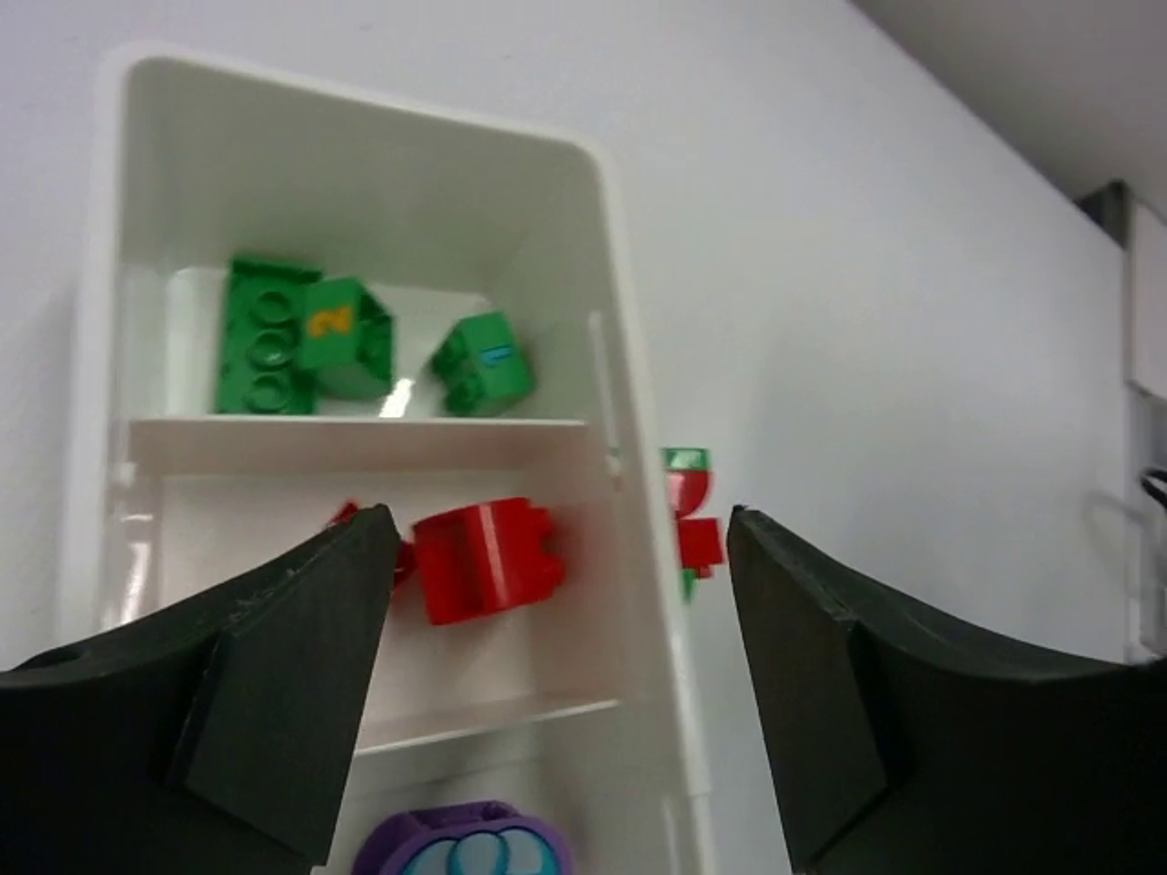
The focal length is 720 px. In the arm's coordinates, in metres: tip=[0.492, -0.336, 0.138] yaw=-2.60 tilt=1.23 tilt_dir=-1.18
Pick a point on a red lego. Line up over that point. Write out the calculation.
Red lego: at (484, 564)
Where the gripper would land: (470, 575)
Offset right in the image ≈ 0.003 m
Offset up in the image ≈ 0.004 m
Image right, in the arm's axes = (cos(yaw), sin(yaw)) = (cos(-2.60), sin(-2.60)) = (-0.857, -0.516)
Image up, in the arm's axes = (-sin(yaw), cos(yaw)) = (0.516, -0.857)
Move = offset right × image right + offset up × image up = 0.003 × (-0.857, -0.516) + 0.004 × (0.516, -0.857) = (-0.001, -0.005) m
New position = tip + move = (0.492, -0.336) + (-0.001, -0.005) = (0.491, -0.341) m
Distance to move = √((-0.001)² + (-0.005)²) = 0.005 m
Already lined up (within 0.02 m)? 0.005 < 0.02, so yes
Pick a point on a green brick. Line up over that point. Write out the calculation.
Green brick: at (261, 381)
Where the gripper would land: (470, 575)
Offset right in the image ≈ -0.066 m
Offset up in the image ≈ 0.064 m
Image right, in the arm's axes = (cos(yaw), sin(yaw)) = (cos(-2.60), sin(-2.60)) = (-0.857, -0.516)
Image up, in the arm's axes = (-sin(yaw), cos(yaw)) = (0.516, -0.857)
Move = offset right × image right + offset up × image up = -0.066 × (-0.857, -0.516) + 0.064 × (0.516, -0.857) = (0.090, -0.021) m
New position = tip + move = (0.492, -0.336) + (0.090, -0.021) = (0.582, -0.357) m
Distance to move = √(0.090² + (-0.021)²) = 0.092 m
Already lined up (within 0.02 m)? 0.092 ≥ 0.02, so no
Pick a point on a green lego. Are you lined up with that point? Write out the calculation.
Green lego: at (347, 345)
Where the gripper would land: (470, 575)
Offset right in the image ≈ -0.042 m
Offset up in the image ≈ 0.074 m
Image right, in the arm's axes = (cos(yaw), sin(yaw)) = (cos(-2.60), sin(-2.60)) = (-0.857, -0.516)
Image up, in the arm's axes = (-sin(yaw), cos(yaw)) = (0.516, -0.857)
Move = offset right × image right + offset up × image up = -0.042 × (-0.857, -0.516) + 0.074 × (0.516, -0.857) = (0.074, -0.042) m
New position = tip + move = (0.492, -0.336) + (0.074, -0.042) = (0.566, -0.378) m
Distance to move = √(0.074² + (-0.042)²) = 0.085 m
Lined up (within 0.02 m)? 0.085 ≥ 0.02, so no
